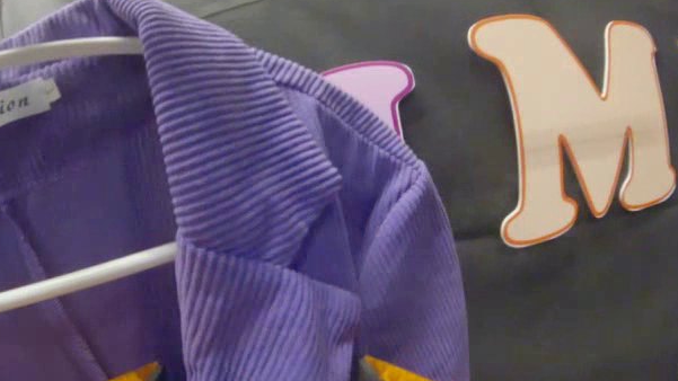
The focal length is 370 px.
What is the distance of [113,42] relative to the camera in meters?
0.099

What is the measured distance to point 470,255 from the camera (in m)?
0.497

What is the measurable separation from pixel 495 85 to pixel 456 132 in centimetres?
9.9

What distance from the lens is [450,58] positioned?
45.5cm

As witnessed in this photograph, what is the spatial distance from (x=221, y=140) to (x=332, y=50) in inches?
16.28

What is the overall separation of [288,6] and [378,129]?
39.9 centimetres

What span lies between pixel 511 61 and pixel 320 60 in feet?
0.890

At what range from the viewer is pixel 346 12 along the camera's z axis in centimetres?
45.5

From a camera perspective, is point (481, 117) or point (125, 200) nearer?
point (125, 200)

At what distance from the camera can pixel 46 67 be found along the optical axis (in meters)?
0.093

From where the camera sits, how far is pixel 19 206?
0.304 ft

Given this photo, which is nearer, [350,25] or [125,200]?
[125,200]

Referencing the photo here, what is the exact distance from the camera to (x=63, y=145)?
0.102m

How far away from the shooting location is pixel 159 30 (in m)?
0.096

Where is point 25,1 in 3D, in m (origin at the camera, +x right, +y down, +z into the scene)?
(-0.625, -0.503, 0.447)

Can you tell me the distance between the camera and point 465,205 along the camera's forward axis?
19.12 inches

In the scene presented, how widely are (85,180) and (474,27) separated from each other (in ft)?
1.670

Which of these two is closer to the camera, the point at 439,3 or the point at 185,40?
the point at 185,40

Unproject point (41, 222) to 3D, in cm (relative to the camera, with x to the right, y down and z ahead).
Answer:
(-10.7, 1.1, 9.7)

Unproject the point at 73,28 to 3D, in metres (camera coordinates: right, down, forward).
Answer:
(-0.095, -0.075, 0.097)

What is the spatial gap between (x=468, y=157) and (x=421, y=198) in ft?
1.102
